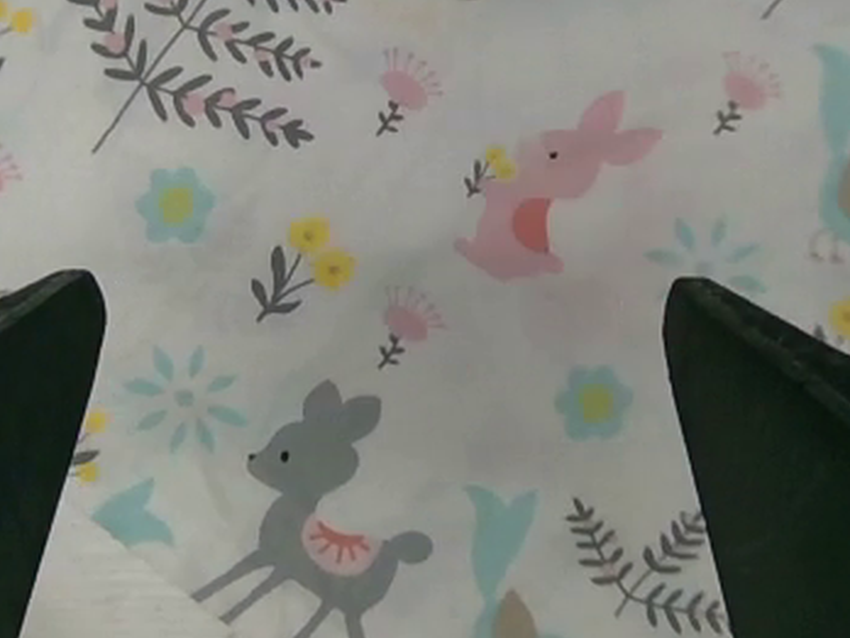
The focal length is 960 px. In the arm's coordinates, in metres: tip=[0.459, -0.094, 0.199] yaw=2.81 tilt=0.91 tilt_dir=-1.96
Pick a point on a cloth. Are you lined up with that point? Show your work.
Cloth: pixel (431, 11)
Going straight down, the gripper lands at: (369, 248)
Offset right in the image ≈ 0.021 m
Offset up in the image ≈ 0.081 m
Image right, in the arm's axes = (cos(yaw), sin(yaw)) = (cos(2.81), sin(2.81)) = (-0.946, 0.326)
Image up, in the arm's axes = (-sin(yaw), cos(yaw)) = (-0.326, -0.946)
Move = offset right * image right + offset up * image up = 0.021 * (-0.946, 0.326) + 0.081 * (-0.326, -0.946) = (-0.046, -0.070) m
Target = tip + move = (0.459, -0.094) + (-0.046, -0.070) = (0.413, -0.164) m
Distance to move = sqrt((-0.046)^2 + (-0.070)^2) = 0.084 m
Lined up (within 0.02 m)? 0.084 >= 0.02, so no
